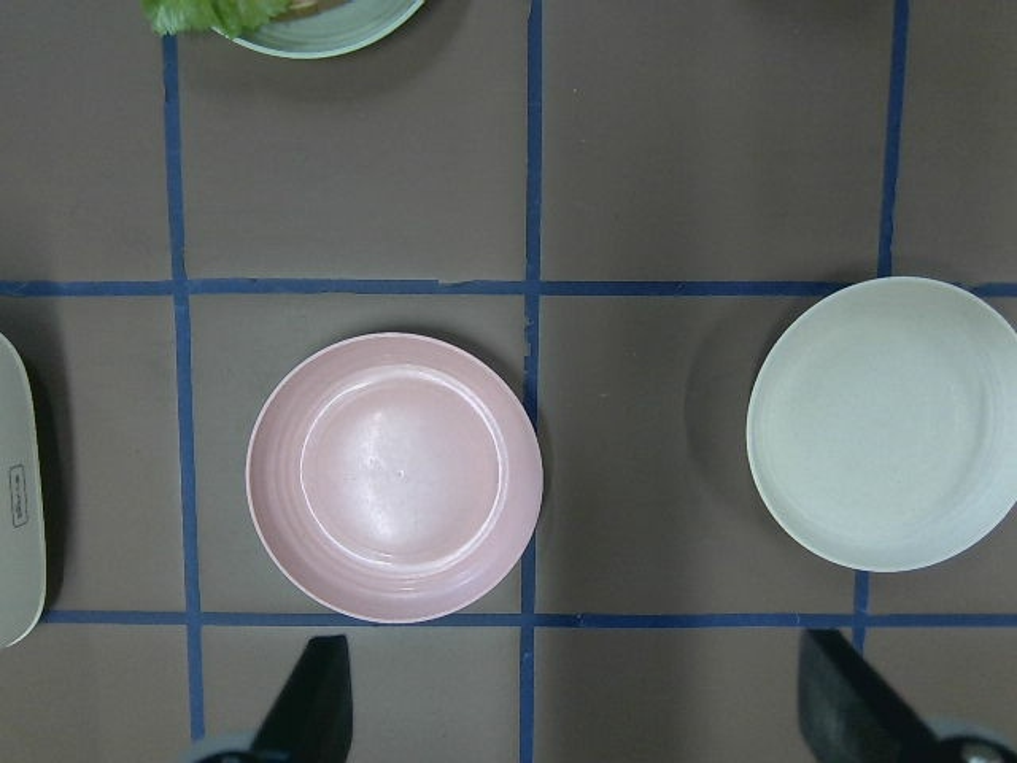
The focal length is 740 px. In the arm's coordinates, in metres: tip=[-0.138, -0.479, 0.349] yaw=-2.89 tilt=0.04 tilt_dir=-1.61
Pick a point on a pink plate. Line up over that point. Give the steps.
Pink plate: pixel (398, 472)
Going straight down, the gripper lands at: (529, 431)
Gap right in the image ≈ -0.094 m
Gap up in the image ≈ -0.029 m
Image right, in the arm's axes = (cos(yaw), sin(yaw)) = (cos(-2.89), sin(-2.89)) = (-0.969, -0.249)
Image up, in the arm's axes = (-sin(yaw), cos(yaw)) = (0.249, -0.969)
Move = gap right · image right + gap up · image up = -0.094 · (-0.969, -0.249) + (-0.029) · (0.249, -0.969) = (0.084, 0.052) m
Goal = tip + move = (-0.138, -0.479) + (0.084, 0.052) = (-0.054, -0.427) m
Length of the move = √(0.084² + 0.052²) = 0.099 m
Already lined up (within 0.02 m)? 0.099 ≥ 0.02, so no
